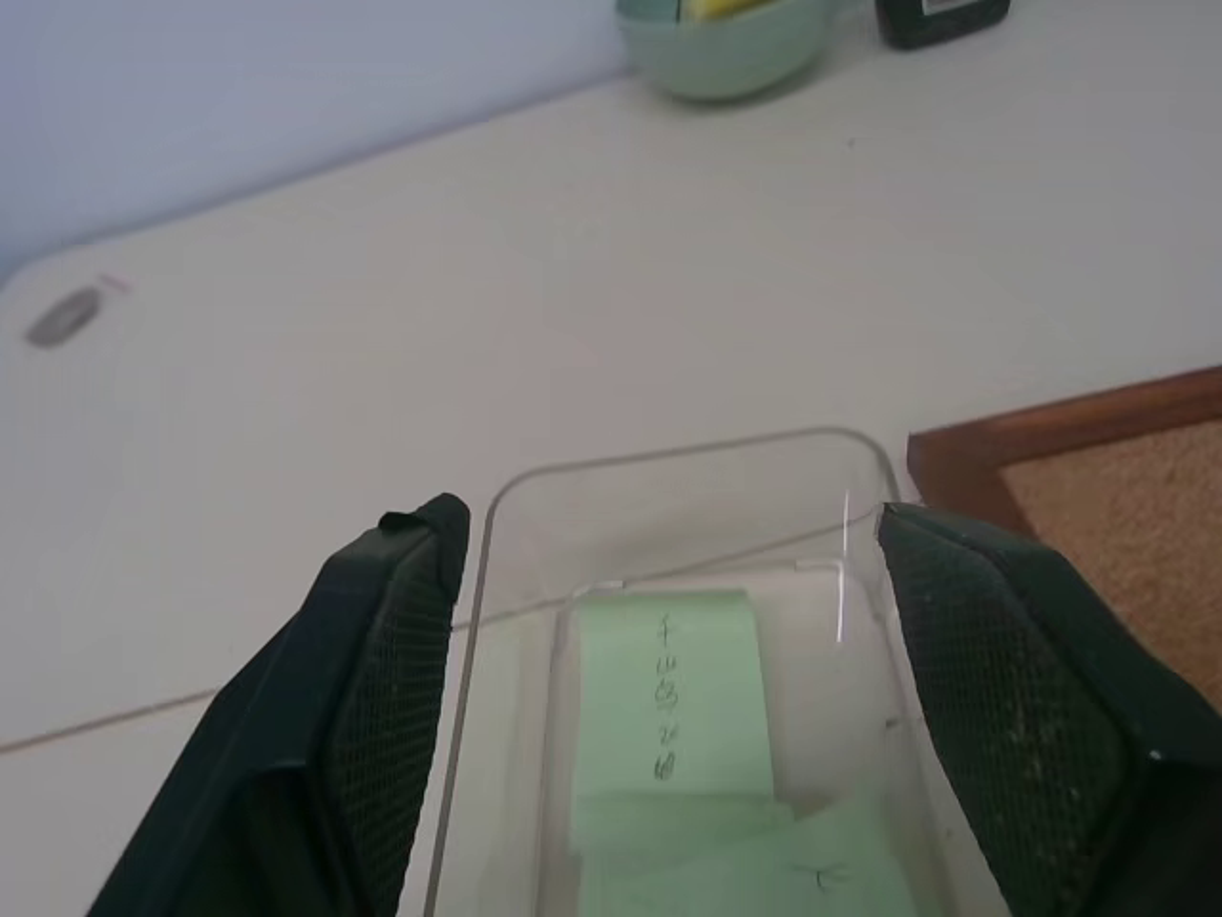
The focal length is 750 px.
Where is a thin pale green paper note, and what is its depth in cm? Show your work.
Pixel: (673, 679)
Endpoints: (661, 594), (673, 792)
Span in pixels = √((673 - 661)² + (792 - 594)²) = 198 px
Real span ≈ 5.7 cm
Distance = focal length × real span / span in pixels = 750 × 5.7 / 198 = 21.6 cm
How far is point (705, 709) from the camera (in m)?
0.20
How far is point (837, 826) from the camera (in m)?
0.17
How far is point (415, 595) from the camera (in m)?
0.08
